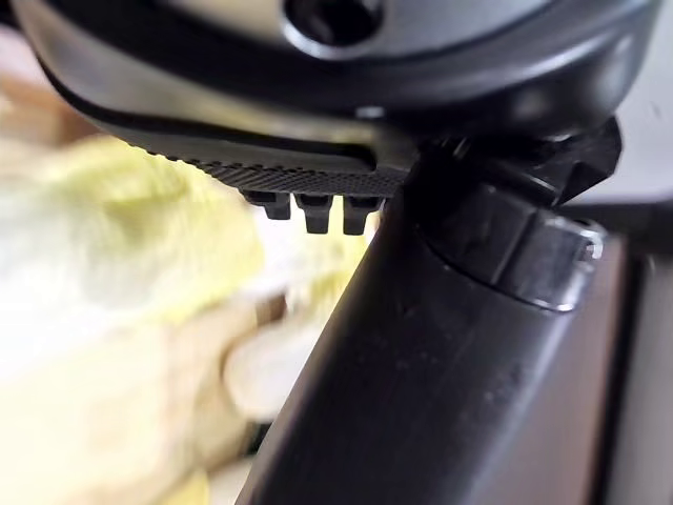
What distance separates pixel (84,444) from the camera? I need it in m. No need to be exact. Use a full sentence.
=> Seen from the camera, pixel (84,444) lies at a depth of 0.20 m.
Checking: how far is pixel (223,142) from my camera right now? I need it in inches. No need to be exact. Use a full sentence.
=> The z-distance from the camera to pixel (223,142) is 2 in.
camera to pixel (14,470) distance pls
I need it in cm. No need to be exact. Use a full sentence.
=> In camera coordinates, pixel (14,470) has a depth of 16 cm.
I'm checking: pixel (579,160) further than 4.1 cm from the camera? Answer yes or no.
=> Yes.
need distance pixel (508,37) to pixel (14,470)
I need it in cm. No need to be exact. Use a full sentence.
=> The straight-line distance between pixel (508,37) and pixel (14,470) is 27 cm.
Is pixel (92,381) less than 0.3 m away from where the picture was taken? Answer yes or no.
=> Yes.
